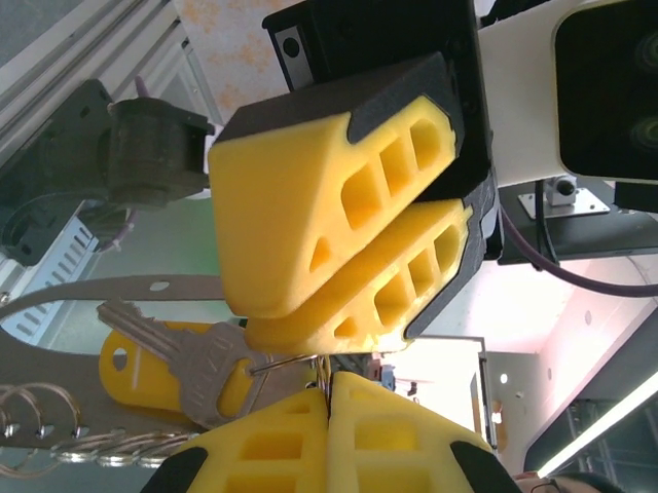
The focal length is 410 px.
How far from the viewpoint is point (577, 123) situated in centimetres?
11.0

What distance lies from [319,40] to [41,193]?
33.9 centimetres

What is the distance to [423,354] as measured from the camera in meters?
3.548

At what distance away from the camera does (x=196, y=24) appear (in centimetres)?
57.9

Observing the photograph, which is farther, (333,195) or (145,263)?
(145,263)

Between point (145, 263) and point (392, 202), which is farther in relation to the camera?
point (145, 263)

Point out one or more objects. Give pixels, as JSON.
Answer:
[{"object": "keyring", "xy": [289, 361]}, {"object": "silver key", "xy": [195, 354]}]

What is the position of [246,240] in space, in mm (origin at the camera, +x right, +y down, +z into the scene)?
(-14, -1, 75)

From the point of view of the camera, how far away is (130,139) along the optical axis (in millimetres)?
312

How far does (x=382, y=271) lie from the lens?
90 millimetres

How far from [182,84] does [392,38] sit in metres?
0.555

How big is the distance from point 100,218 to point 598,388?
5078 millimetres

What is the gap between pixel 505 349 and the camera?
18.025ft

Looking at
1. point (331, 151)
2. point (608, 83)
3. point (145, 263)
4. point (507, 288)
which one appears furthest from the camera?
point (507, 288)

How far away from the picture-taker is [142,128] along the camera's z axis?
1.031 ft

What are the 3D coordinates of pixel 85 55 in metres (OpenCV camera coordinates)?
(-0.249, -0.200, 0.418)

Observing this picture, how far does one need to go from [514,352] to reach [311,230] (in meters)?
6.319

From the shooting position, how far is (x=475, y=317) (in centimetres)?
481.2
